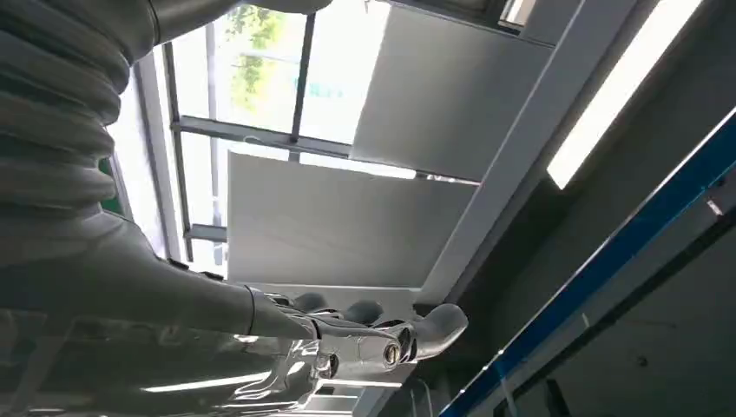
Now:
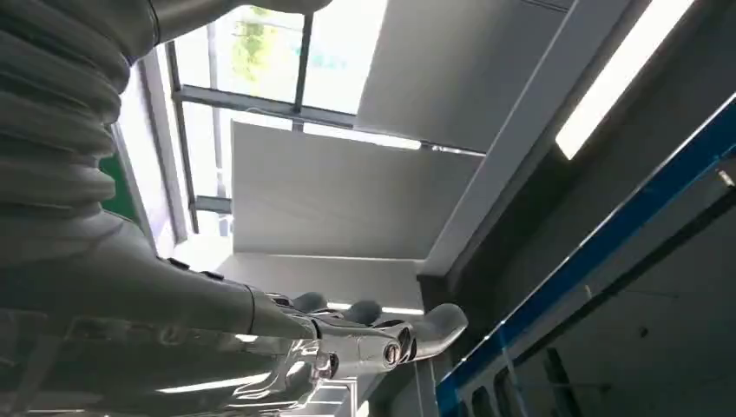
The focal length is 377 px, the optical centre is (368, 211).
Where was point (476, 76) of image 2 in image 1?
[468, 107]
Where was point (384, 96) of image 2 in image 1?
[379, 127]
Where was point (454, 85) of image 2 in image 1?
[447, 116]
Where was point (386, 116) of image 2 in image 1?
[381, 146]
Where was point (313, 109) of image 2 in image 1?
[310, 140]
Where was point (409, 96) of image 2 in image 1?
[403, 127]
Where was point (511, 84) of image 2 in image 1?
[503, 115]
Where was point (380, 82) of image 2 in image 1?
[375, 113]
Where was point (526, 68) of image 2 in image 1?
[517, 100]
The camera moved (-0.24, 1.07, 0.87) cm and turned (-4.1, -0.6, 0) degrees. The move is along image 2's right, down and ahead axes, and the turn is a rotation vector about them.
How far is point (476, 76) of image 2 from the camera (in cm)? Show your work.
Match in image 1: (468, 107)
Lens distortion: small
Without the rotation = (468, 107) rotated by (4.1, 0.6, 0) degrees = (475, 77)
Disparity in x = 475 − 476 = -1 px, too small to triangulate
Estimated depth ≈ 244.9 cm
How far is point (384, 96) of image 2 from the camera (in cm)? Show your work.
Match in image 1: (379, 127)
Lens distortion: small
Without the rotation = (379, 127) rotated by (4.1, 0.6, 0) degrees = (383, 98)
Disparity in y = 98 − 96 = 2 px, too small to triangulate
Estimated depth ≈ 253.5 cm
